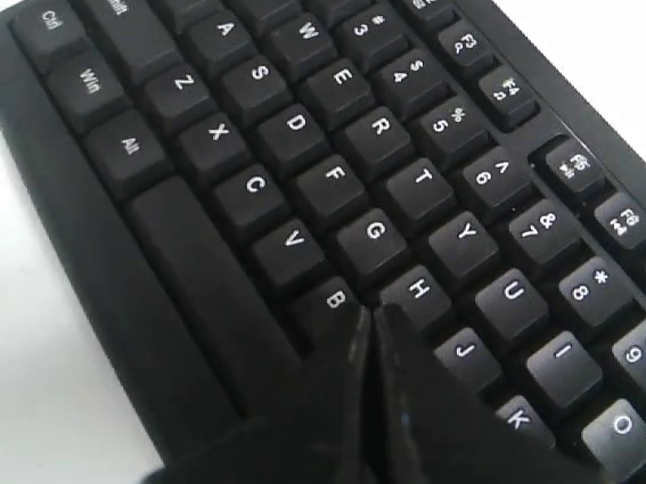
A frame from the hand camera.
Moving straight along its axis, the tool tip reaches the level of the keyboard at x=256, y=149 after 2 inches.
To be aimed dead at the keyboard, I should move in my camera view up.
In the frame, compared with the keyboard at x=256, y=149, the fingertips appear lower.
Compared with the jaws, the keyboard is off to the left.
